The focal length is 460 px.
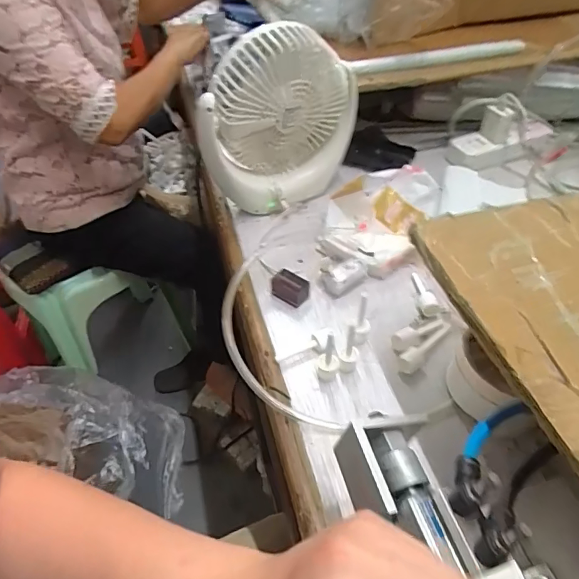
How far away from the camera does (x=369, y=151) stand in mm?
695

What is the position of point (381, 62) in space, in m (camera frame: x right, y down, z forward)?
(0.124, -0.307, 0.622)

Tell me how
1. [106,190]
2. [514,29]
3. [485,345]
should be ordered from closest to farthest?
[485,345] → [514,29] → [106,190]

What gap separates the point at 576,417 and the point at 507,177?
1.694 feet

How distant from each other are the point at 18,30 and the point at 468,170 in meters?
0.655

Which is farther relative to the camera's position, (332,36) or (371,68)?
(332,36)

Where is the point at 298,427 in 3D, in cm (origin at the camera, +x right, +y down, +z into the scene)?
(0.8, 11.8, 39.5)

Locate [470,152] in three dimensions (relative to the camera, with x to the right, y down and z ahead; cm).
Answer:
(26.1, -19.7, 66.1)

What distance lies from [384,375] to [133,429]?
417 millimetres

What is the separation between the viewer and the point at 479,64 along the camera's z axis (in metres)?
0.652

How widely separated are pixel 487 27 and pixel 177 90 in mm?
558

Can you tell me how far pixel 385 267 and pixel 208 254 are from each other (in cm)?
46.9

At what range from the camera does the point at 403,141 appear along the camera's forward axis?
2.364ft

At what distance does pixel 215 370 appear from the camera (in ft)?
3.599

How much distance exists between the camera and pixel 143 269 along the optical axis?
943 mm

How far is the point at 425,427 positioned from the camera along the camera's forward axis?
40.9 centimetres

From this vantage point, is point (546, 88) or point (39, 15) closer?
point (39, 15)

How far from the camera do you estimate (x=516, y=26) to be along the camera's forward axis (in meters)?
0.741

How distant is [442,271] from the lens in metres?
0.334

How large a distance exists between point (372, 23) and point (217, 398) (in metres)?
0.839

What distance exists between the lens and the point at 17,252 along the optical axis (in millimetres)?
954

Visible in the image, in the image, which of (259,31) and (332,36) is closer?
(259,31)

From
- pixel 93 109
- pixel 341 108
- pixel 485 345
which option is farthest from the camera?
pixel 93 109
